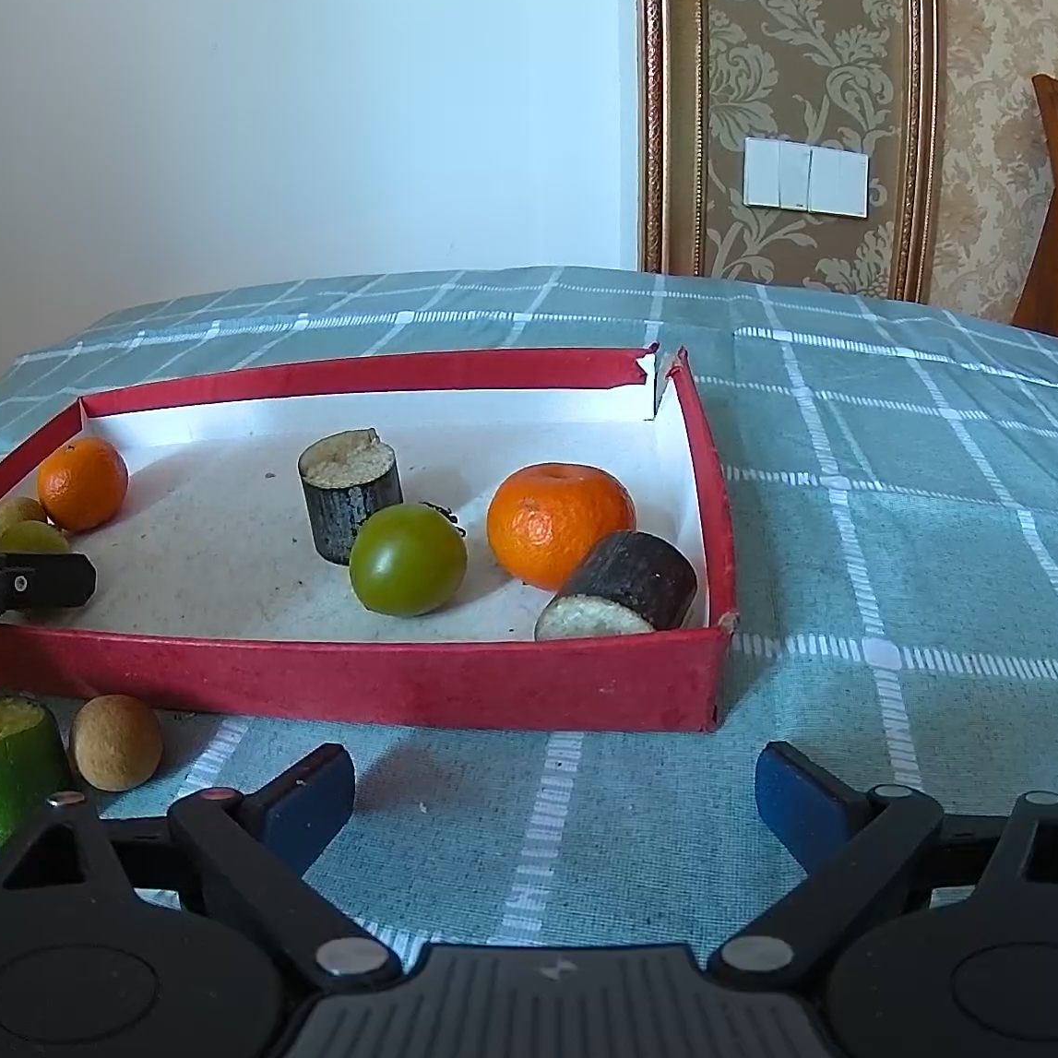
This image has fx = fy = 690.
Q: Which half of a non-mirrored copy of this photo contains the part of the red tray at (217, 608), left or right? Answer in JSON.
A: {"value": "left"}
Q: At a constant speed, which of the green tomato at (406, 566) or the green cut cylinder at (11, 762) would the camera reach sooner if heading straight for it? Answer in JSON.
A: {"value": "the green cut cylinder"}
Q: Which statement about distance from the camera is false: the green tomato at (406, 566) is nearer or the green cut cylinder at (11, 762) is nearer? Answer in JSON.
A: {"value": "the green tomato is nearer"}
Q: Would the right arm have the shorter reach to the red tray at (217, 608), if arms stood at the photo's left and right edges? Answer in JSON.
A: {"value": "no"}
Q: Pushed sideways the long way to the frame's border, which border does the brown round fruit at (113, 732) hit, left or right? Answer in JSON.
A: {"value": "right"}
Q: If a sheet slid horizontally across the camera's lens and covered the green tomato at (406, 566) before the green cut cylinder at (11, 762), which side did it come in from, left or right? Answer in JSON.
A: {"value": "right"}
